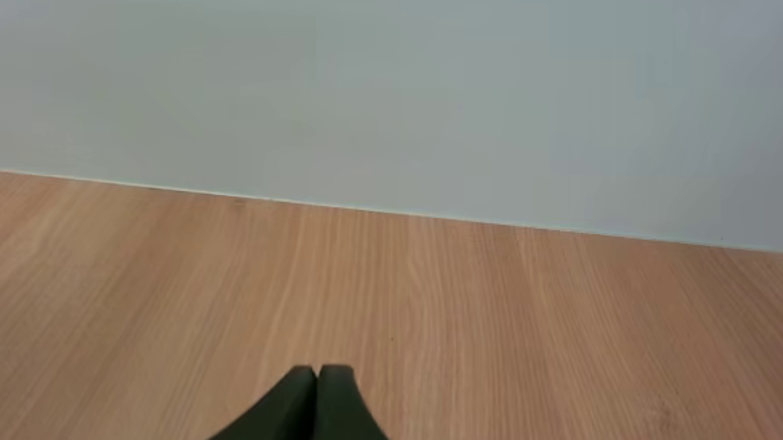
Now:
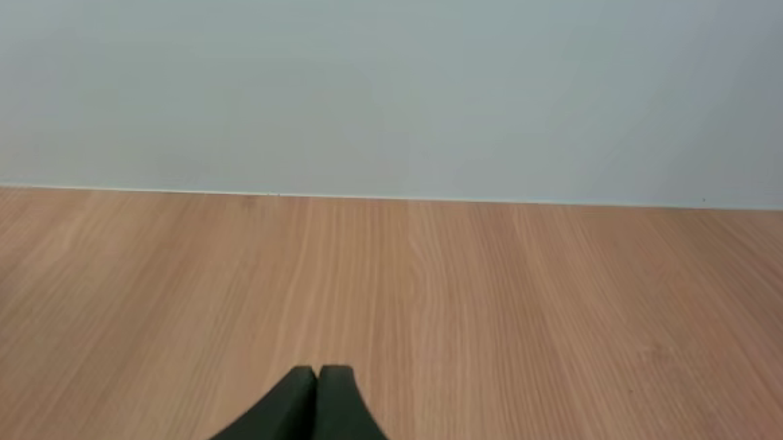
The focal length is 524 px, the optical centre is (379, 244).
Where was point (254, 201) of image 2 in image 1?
[244, 205]
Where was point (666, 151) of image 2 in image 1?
[690, 186]
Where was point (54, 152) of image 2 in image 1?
[28, 136]
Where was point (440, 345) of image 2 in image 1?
[434, 395]
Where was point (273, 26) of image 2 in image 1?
[276, 20]
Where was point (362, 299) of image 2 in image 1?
[353, 333]
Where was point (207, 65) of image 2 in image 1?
[200, 56]
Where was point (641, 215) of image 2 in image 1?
[655, 251]
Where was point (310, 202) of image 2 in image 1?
[304, 210]
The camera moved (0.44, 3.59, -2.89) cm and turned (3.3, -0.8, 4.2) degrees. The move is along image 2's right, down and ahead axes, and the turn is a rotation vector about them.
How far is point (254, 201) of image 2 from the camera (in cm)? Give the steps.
Same point in image 1: (244, 205)
Lens distortion: small
Corrected for the turn = (244, 205) rotated by (-3.3, 0.8, -4.2) degrees = (251, 245)
Disparity in y = 245 - 201 = 44 px
Pixels from centre = 245 - 244 = 1 px
Depth = (focal length * move down - pixels from centre * move ahead) / disparity = (524 * 3.59 - 1 * (-2.89)) / 44 = (1881.16 - (-2.89)) / 44 = 1884.05 / 44 = 42.8 cm
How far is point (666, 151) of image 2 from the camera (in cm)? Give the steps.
Same point in image 1: (690, 186)
Lens distortion: small
Corrected for the turn = (690, 186) rotated by (-3.3, 0.8, -4.2) degrees = (694, 193)
Disparity in y = 193 - 151 = 42 px
Pixels from centre = 193 - 244 = -51 px
Depth = (focal length * move down - pixels from centre * move ahead) / disparity = (524 * 3.59 - (-51) * (-2.89)) / 42 = (1881.16 - 147.39) / 42 = 1733.77 / 42 = 41.3 cm
